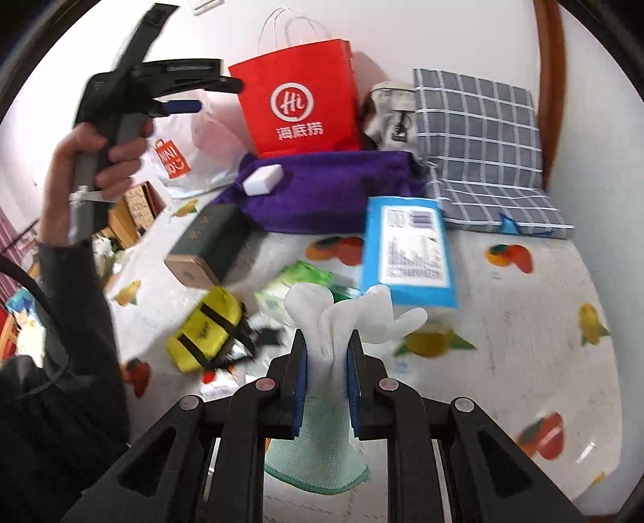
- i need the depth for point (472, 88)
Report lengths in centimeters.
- about 28.8 cm
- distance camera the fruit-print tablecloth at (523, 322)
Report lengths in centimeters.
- about 21.4 cm
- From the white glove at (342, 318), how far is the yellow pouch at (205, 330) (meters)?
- about 0.208 m
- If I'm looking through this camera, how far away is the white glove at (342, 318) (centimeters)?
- about 11.4 cm
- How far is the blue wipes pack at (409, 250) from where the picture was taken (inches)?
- about 9.3 in
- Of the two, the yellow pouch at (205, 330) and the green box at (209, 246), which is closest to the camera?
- the yellow pouch
